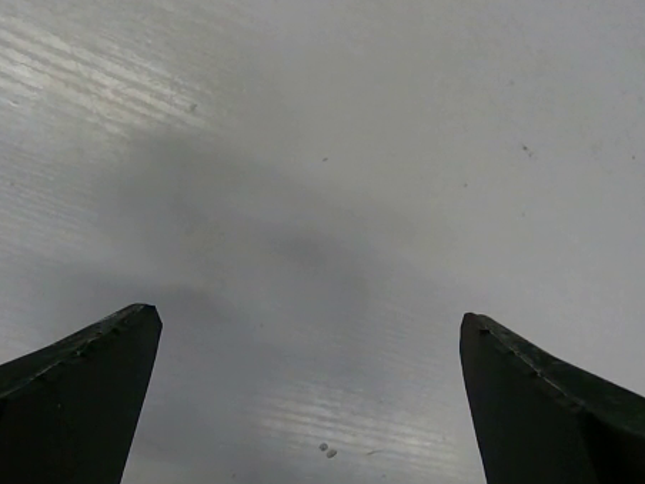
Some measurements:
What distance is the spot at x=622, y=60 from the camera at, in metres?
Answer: 0.256m.
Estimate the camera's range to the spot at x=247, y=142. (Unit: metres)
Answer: 0.212m.
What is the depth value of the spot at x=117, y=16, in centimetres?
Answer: 19.3cm.
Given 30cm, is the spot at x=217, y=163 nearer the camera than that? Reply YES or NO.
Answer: YES.
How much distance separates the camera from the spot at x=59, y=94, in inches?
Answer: 7.5in.
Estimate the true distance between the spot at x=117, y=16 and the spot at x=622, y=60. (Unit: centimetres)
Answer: 21.7cm.
